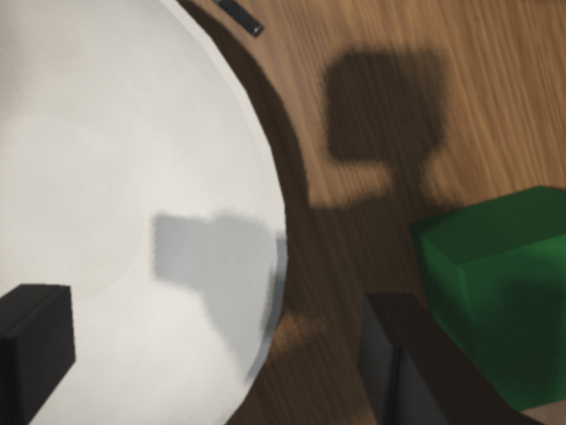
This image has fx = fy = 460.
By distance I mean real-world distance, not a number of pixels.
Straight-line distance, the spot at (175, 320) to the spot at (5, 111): 0.105 metres.
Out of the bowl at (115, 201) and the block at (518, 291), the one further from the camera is the bowl.
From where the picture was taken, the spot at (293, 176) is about 0.191 metres away.
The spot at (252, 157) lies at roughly 0.145 metres from the camera.
